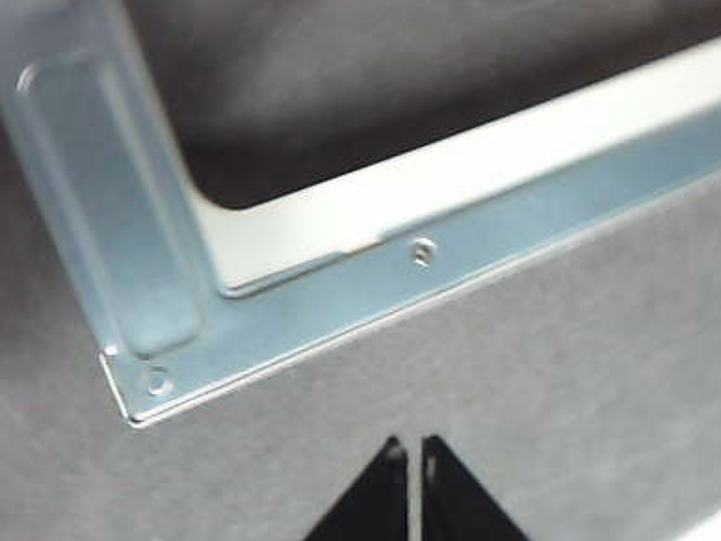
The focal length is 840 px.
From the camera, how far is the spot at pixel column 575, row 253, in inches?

11.7 in.

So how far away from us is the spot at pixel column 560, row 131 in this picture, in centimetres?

25.0 cm.

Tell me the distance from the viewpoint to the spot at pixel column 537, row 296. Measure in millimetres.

292 mm.

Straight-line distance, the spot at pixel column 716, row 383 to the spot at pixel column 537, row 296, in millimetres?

86 mm.

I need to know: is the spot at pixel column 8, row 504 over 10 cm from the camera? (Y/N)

Y.

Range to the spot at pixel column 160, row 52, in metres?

0.251 m.

